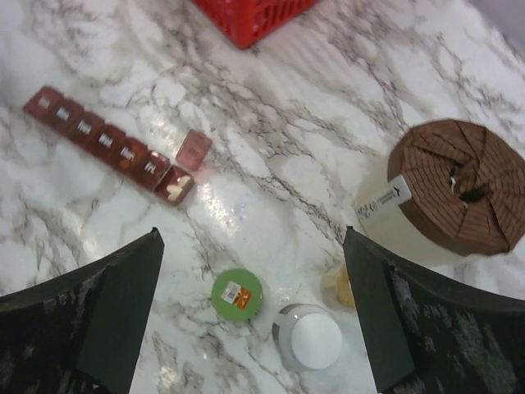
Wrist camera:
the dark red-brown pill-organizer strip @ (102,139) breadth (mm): 37
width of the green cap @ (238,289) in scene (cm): 5
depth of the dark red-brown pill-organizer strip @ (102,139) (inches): 13
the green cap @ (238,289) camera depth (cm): 31
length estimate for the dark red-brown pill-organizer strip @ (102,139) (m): 0.20
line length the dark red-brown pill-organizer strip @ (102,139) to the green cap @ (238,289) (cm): 21
